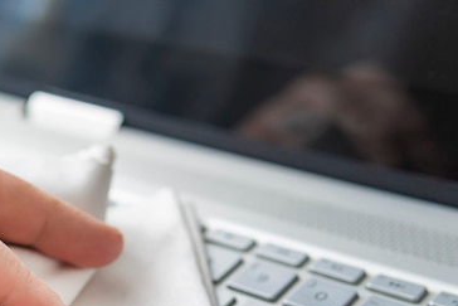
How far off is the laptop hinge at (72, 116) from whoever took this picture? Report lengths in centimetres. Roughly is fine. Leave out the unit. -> 45
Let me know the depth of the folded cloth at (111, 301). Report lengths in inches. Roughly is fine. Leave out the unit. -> 14
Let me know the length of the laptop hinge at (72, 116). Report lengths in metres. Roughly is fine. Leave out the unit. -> 0.03
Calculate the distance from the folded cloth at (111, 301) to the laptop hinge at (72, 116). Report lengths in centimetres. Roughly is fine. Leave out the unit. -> 12
